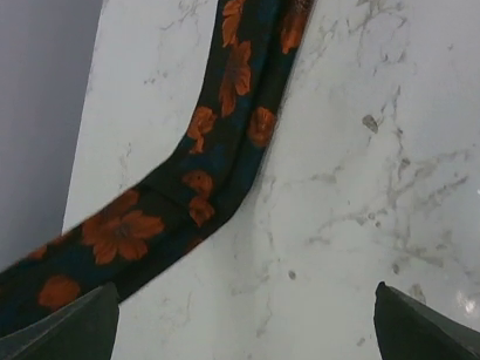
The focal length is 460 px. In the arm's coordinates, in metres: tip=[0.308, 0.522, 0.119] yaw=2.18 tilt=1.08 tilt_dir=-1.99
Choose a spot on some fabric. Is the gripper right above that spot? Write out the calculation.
Fabric: pixel (191, 195)
Going straight down, the gripper lands at: (390, 273)
Gap right in the picture ≈ -0.116 m
Gap up in the picture ≈ 0.043 m
Picture right, in the arm's axes = (cos(yaw), sin(yaw)) = (cos(2.18), sin(2.18)) = (-0.572, 0.820)
Picture up, in the arm's axes = (-sin(yaw), cos(yaw)) = (-0.820, -0.572)
Move = gap right · picture right + gap up · picture up = -0.116 · (-0.572, 0.820) + 0.043 · (-0.820, -0.572) = (0.031, -0.120) m
Goal = tip + move = (0.308, 0.522) + (0.031, -0.120) = (0.339, 0.402) m
Length of the move = √(0.031² + (-0.120)²) = 0.124 m
Lined up (within 0.02 m)? 0.124 ≥ 0.02, so no
